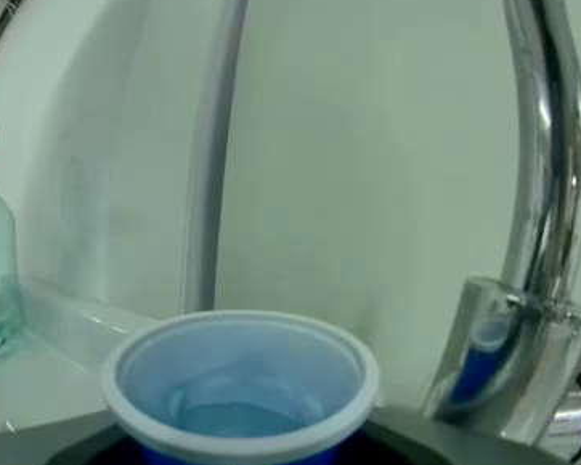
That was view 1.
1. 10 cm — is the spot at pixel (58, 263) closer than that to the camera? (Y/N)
N.
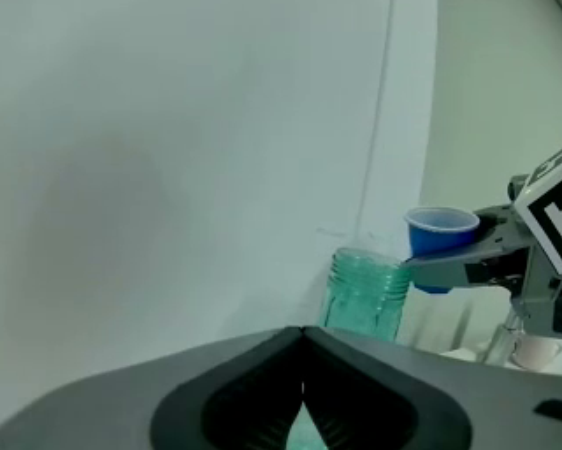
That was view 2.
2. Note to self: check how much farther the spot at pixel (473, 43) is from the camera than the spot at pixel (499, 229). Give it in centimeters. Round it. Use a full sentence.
Depth-wise, the spot at pixel (473, 43) exceeds the spot at pixel (499, 229) by 34 cm.
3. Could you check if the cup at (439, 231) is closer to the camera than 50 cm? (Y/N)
Y.
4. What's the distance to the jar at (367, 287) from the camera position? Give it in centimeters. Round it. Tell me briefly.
The depth of the jar at (367, 287) is 18 cm.
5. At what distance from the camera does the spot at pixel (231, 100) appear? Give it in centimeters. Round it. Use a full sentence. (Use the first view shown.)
The estimated depth of the spot at pixel (231, 100) from the camera is 32 cm.
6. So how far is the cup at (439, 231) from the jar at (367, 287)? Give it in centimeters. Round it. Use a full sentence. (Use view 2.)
The cup at (439, 231) and the jar at (367, 287) sit about 9 cm from each other.
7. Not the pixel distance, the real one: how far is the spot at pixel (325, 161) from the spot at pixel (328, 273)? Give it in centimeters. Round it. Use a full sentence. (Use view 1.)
The Euclidean distance from the spot at pixel (325, 161) to the spot at pixel (328, 273) measures 13 cm.
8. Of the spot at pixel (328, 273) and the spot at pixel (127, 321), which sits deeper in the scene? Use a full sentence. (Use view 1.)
Between the spot at pixel (328, 273) and the spot at pixel (127, 321), the object deeper in the scene is the spot at pixel (328, 273).
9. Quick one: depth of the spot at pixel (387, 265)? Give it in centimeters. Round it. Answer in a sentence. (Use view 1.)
The distance from the camera to the spot at pixel (387, 265) comes out to 25 cm.
